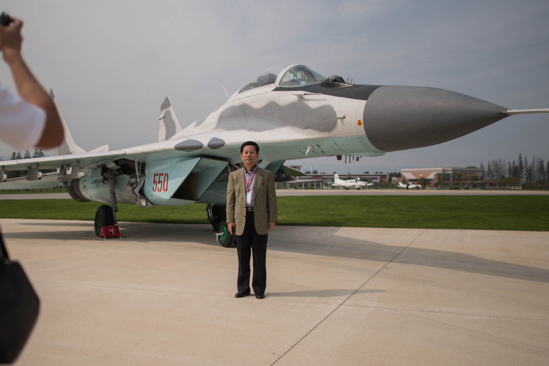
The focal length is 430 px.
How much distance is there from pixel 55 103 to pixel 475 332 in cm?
374

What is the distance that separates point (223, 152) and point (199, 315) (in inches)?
175

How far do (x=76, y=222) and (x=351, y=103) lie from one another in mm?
11384

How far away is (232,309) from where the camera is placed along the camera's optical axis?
4.11 m

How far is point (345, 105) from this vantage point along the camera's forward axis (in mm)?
6061

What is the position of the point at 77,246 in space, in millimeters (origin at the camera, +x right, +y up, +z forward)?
(-3932, -1268, 8169)

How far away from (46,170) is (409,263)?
896 centimetres

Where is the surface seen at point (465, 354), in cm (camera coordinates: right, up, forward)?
(136, -123, 323)

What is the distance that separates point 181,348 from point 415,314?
221cm

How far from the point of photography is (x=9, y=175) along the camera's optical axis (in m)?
16.0

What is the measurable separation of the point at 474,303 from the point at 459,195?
108 ft

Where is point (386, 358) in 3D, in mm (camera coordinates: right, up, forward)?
(768, -1228, 3085)

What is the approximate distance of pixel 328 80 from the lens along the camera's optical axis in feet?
21.6

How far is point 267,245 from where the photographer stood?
27.8 feet

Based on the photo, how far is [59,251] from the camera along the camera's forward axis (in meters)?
7.42

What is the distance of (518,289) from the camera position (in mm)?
5202

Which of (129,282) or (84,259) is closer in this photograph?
(129,282)

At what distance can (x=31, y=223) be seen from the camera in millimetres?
13379

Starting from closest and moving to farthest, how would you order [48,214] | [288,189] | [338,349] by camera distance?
[338,349]
[48,214]
[288,189]

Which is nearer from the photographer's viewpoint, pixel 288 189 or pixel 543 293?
pixel 543 293

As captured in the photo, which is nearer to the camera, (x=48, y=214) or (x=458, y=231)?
(x=458, y=231)

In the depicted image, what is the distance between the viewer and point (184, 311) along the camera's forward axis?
400cm

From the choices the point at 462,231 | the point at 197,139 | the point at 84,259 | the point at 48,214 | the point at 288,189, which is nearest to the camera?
the point at 84,259
